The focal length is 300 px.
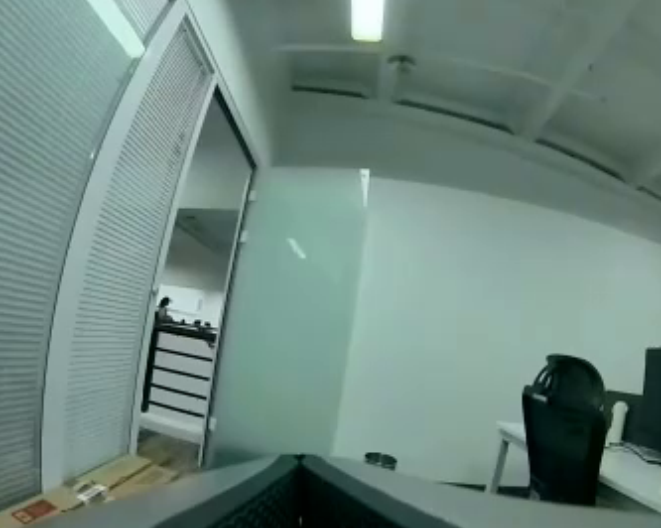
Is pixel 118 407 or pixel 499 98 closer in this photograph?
pixel 118 407

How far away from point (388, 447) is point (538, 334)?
155.0 centimetres

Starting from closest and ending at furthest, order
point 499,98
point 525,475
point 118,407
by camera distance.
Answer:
1. point 118,407
2. point 525,475
3. point 499,98

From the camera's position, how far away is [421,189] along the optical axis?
2548 mm

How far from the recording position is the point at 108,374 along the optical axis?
2.900ft

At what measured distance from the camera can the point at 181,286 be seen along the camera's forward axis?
10.268ft

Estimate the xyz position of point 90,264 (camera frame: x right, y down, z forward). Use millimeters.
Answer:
(-784, -20, 807)

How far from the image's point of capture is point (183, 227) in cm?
315.5

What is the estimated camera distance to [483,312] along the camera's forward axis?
224.9 centimetres

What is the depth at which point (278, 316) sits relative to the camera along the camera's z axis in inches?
81.33

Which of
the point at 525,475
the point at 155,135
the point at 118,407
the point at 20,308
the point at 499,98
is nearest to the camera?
the point at 20,308

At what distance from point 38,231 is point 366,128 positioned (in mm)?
2835

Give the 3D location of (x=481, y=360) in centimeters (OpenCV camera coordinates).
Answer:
(119.1, 71.9, 214.4)

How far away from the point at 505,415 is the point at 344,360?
1401 millimetres

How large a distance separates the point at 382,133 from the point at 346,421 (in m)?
2.606

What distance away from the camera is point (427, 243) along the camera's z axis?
2400 mm

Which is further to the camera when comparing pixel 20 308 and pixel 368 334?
pixel 368 334

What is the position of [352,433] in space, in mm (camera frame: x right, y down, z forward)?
(183, 1247, 1988)

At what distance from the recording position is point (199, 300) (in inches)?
120.26

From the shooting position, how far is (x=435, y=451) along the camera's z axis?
1.952 meters

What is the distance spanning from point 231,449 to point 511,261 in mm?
2671

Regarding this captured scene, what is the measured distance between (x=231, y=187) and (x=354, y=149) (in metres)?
1.217
